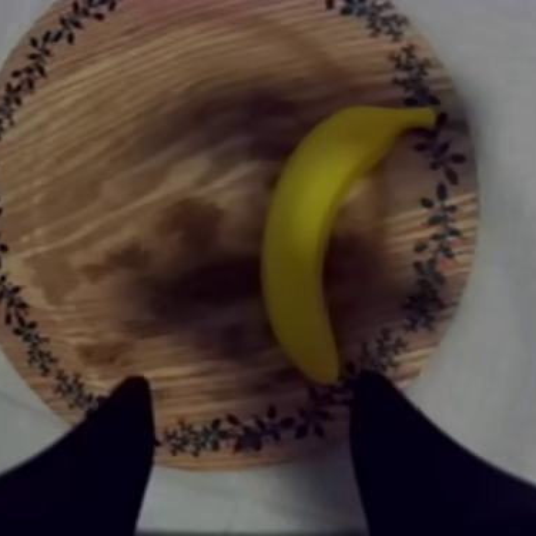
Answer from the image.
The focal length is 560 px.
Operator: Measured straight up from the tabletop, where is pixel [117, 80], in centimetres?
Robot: approx. 0.0 cm
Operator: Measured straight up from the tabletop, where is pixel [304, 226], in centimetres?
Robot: approx. 3.8 cm
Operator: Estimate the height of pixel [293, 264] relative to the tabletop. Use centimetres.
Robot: approx. 3.9 cm
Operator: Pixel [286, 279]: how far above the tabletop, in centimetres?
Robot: approx. 3.9 cm
